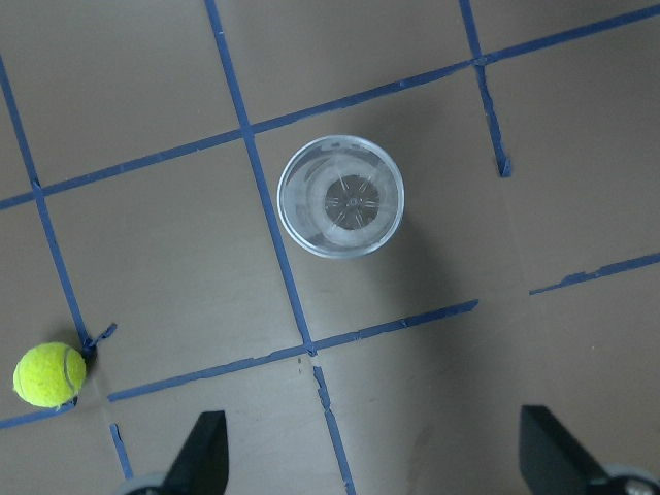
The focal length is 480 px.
(1) From this vantage point, how far off is the point at (207, 403) in inches? No need to be exact. Digits only.
Solution: 21
(2) the depth at the point at (365, 34) in inches? No need to be exact. Digits only.
Solution: 19
(3) Based on this photo, what's the distance between the point at (365, 34) and the point at (514, 308) in inches? No need to be exact. Digits only.
Solution: 13
(4) How much distance separates the camera from the point at (390, 458) in inches? No need to be exact. Digits only.
Solution: 20
(5) At what distance from the camera does the point at (578, 167) appear in inches? No need to be exact. Digits only.
Solution: 19
(6) From this vantage point, how far off is the point at (563, 375) in inches? No need to be exact. Digits only.
Solution: 20
